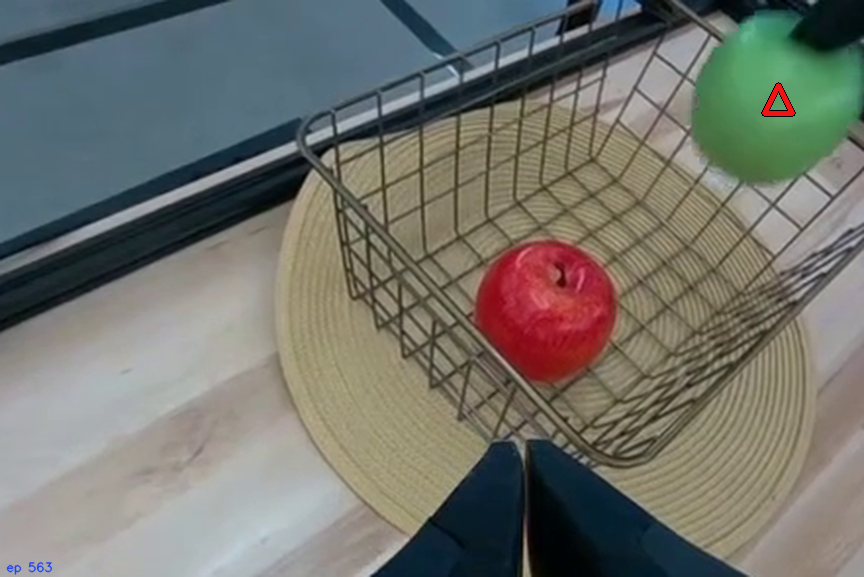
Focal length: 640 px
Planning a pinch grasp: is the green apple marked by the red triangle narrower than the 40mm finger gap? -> no
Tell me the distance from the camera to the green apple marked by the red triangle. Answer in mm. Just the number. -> 290
